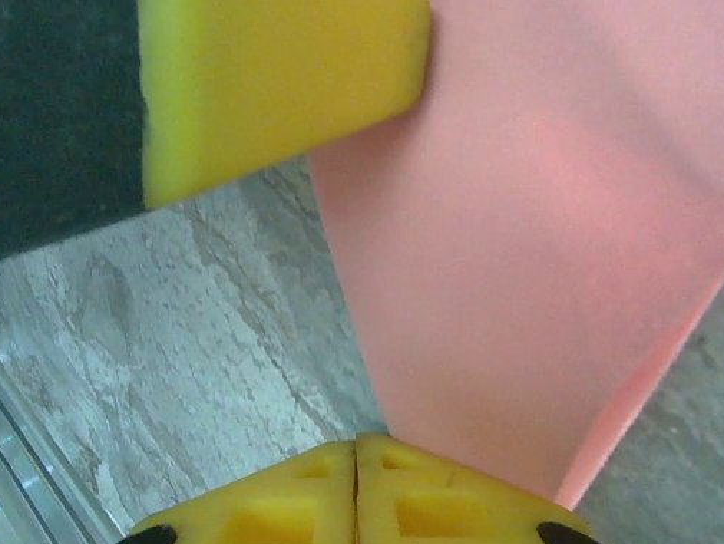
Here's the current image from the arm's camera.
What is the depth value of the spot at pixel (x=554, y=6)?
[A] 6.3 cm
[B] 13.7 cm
A
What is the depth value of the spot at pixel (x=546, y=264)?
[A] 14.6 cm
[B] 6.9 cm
B
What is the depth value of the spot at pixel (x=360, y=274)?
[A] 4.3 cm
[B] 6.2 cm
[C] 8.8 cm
C
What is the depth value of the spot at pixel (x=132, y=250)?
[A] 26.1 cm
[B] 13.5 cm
B
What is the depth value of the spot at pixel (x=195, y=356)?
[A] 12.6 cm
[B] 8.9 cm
A
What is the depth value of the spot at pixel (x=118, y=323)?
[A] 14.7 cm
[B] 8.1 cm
A
